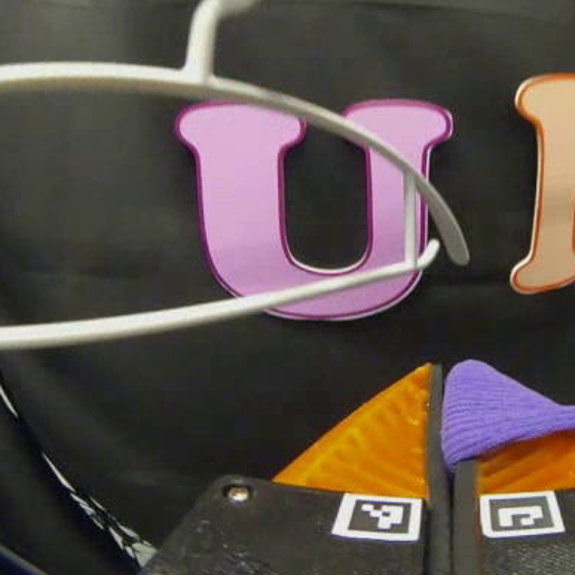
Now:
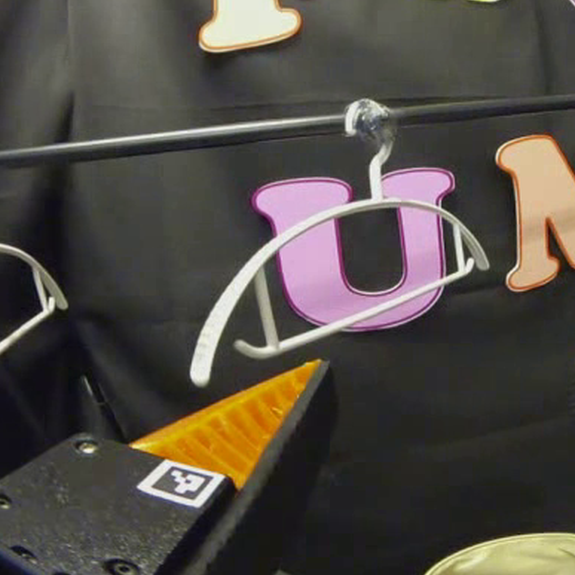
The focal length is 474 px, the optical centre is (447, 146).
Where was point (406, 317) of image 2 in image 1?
[367, 308]
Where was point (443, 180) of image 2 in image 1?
[437, 122]
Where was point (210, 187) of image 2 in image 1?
[127, 106]
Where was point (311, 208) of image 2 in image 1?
[248, 142]
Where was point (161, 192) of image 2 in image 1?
[65, 108]
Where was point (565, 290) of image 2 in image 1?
out of view
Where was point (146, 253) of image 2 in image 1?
[40, 184]
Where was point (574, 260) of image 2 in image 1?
out of view
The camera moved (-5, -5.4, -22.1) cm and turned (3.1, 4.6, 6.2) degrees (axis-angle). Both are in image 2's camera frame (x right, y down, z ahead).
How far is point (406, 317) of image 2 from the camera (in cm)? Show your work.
Same point in image 1: (367, 308)
Lens distortion: too large to triangulate
Depth: about 69.0 cm
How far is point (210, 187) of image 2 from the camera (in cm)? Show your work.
Same point in image 1: (127, 106)
Lens distortion: too large to triangulate
Depth: about 61.9 cm
